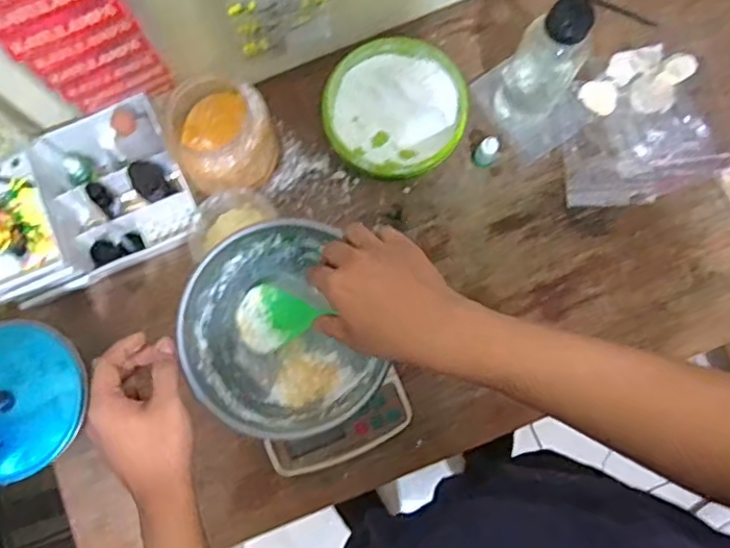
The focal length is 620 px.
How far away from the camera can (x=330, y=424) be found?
1.855ft

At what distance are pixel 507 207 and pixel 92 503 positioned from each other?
1.908 ft

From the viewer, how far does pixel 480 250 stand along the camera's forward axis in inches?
28.74

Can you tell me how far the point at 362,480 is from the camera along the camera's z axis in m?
0.68

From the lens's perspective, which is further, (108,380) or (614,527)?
(108,380)

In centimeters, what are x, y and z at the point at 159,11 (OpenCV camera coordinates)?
(-19.1, -24.3, 56.2)

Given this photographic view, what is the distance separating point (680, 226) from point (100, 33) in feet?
2.10

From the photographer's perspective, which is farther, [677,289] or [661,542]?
[677,289]

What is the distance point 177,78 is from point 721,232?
62.7cm

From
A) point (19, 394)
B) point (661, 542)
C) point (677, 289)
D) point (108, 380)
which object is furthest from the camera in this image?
point (677, 289)

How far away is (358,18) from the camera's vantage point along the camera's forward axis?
67.8 cm

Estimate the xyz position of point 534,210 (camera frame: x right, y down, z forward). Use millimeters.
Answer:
(196, -73, 732)

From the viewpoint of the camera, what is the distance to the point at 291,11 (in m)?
0.59

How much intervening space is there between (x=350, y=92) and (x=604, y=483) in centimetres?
49.5

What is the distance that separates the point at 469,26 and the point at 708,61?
0.29 m

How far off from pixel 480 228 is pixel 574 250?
0.11 meters

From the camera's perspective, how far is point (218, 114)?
27.90 inches

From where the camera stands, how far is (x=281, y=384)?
0.64 m

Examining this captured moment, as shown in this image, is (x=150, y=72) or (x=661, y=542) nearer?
(x=661, y=542)

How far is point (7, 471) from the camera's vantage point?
0.55m

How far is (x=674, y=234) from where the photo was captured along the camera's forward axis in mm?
734

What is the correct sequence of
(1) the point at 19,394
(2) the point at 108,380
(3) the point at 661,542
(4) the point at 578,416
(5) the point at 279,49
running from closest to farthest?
(3) the point at 661,542 → (4) the point at 578,416 → (2) the point at 108,380 → (1) the point at 19,394 → (5) the point at 279,49

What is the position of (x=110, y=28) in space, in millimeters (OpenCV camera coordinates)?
(-213, -205, 504)
